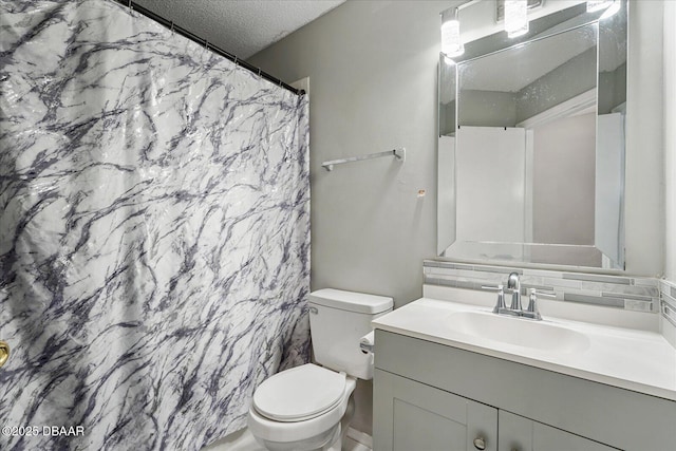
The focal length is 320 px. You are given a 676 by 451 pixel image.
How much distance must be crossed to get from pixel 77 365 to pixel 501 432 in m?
1.41

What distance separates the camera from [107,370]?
119 centimetres

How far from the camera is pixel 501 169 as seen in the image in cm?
139

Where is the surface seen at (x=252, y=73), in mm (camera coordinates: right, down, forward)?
(-469, -839, 1758)

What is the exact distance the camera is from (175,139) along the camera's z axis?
141cm

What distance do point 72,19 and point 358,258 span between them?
5.09ft

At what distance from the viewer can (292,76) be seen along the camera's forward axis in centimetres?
218

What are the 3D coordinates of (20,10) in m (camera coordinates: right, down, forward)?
(-1.00, -0.68, 1.01)

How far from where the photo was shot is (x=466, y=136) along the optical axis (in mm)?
1465

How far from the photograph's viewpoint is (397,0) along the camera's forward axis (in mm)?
1648

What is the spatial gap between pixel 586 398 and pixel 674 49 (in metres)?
1.08

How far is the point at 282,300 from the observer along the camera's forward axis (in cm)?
192

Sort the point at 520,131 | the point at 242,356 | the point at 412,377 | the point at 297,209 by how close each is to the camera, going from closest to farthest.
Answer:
the point at 412,377, the point at 520,131, the point at 242,356, the point at 297,209

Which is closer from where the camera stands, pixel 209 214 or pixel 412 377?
pixel 412 377

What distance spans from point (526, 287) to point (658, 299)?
0.38 meters

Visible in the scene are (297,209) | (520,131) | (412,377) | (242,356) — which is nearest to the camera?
(412,377)

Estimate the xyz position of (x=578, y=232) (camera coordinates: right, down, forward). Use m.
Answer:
(0.91, 0.03, 1.21)

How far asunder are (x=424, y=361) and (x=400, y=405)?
0.63 ft

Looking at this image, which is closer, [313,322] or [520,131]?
[520,131]

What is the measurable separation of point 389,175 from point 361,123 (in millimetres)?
365

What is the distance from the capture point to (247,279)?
1.72 meters

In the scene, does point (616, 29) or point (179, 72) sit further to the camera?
point (179, 72)

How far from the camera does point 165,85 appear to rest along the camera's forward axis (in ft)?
4.47
